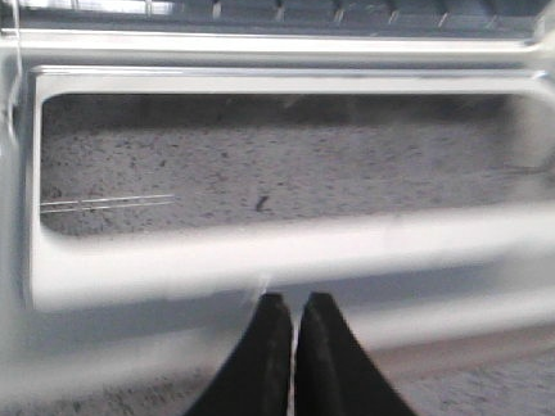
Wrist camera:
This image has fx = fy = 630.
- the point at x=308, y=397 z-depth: 9.4 cm
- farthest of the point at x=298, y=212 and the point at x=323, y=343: the point at x=298, y=212
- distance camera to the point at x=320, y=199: 29.6 cm
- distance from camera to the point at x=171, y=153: 28.9 cm
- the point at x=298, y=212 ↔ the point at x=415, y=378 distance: 8.6 cm
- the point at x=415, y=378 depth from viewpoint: 25.9 cm
